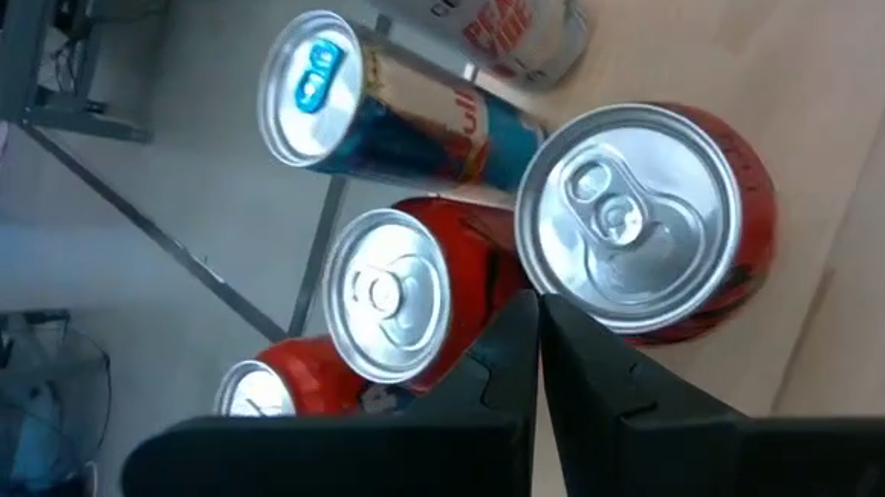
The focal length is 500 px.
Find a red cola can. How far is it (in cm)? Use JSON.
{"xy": [422, 266], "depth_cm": 14.5}
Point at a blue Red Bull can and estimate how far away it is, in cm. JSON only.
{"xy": [369, 115], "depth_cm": 15.3}
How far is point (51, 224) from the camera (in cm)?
284.3
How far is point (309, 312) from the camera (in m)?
1.64
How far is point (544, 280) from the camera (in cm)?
12.4
